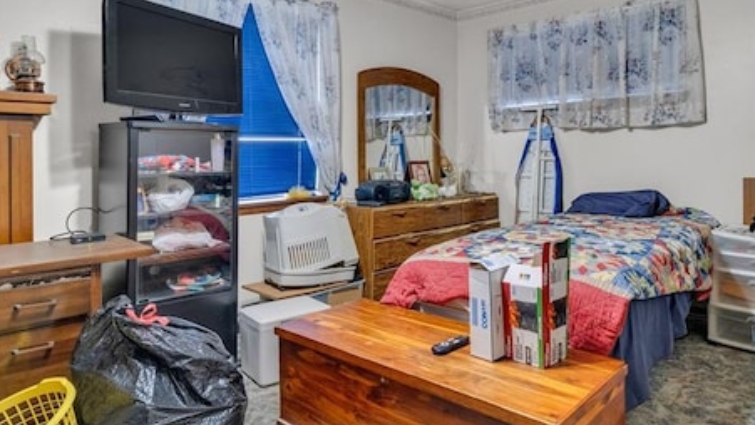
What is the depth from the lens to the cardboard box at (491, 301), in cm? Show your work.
Edge pixels: (493, 254), (482, 359)
Real size across the view ≈ 32.5 cm
Size in pixels = √((493 - 482)² + (359 - 254)²) = 106 px
Focal length ≈ 540 px
Distance from the camera = focal length · real size / size in pixels = 540 · 32.5 / 106 = 165.6 cm
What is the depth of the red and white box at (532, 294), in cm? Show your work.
Edge pixels: (548, 239), (544, 368)
Real size across the view ≈ 37.9 cm
Size in pixels = √((548 - 544)² + (368 - 239)²) = 129 px
Distance from the camera = focal length · real size / size in pixels = 540 · 37.9 / 129 = 158.7 cm
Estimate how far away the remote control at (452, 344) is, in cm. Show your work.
Edge pixels: (431, 352), (468, 336)
Real size across the view ≈ 13.3 cm
Size in pixels = √((468 - 431)² + (352 - 336)²) = 40 px
Distance from the camera = focal length · real size / size in pixels = 540 · 13.3 / 40 = 179.6 cm
